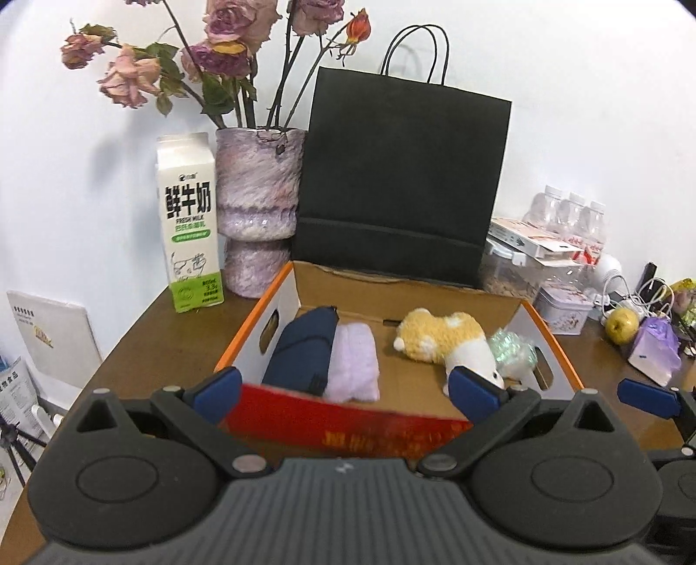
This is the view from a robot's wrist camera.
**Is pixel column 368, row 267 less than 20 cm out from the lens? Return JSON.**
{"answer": false}

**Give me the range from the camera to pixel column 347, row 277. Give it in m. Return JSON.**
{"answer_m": 0.420}

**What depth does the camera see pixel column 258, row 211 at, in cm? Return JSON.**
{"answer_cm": 38.9}

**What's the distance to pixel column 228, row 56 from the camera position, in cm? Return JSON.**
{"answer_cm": 24.1}

